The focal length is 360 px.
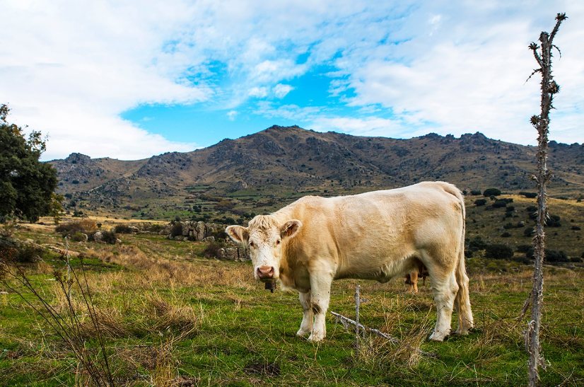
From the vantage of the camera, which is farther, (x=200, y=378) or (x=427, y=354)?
(x=427, y=354)

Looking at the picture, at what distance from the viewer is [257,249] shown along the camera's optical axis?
720cm

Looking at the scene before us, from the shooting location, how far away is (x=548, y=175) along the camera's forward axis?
339cm

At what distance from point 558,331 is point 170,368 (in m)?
7.81

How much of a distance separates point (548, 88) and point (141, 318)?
8.53 meters

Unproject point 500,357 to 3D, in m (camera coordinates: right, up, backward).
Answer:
(3.54, -2.79, -6.05)

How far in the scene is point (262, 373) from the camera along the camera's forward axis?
538cm

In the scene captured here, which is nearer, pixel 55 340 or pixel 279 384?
pixel 279 384

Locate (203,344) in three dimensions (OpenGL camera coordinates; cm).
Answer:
(-167, -285, -670)

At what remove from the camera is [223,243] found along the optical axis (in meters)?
46.1

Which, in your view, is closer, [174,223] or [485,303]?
[485,303]

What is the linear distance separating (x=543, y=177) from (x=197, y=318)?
7.19 m

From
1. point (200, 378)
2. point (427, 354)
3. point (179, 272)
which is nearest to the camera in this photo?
point (200, 378)

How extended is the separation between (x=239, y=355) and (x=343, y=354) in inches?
72.3

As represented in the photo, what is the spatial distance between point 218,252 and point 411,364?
38.3 metres

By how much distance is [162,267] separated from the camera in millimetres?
25578

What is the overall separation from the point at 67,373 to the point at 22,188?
24.5 m

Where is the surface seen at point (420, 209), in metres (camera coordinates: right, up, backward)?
(2.84, -0.34, -7.89)

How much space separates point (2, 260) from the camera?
4.66 m

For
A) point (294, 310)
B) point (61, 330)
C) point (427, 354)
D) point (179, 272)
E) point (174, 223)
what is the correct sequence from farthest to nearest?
1. point (174, 223)
2. point (179, 272)
3. point (294, 310)
4. point (61, 330)
5. point (427, 354)

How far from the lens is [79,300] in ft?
33.0

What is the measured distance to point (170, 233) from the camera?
57.5 metres

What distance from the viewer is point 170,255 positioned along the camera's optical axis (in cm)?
3912
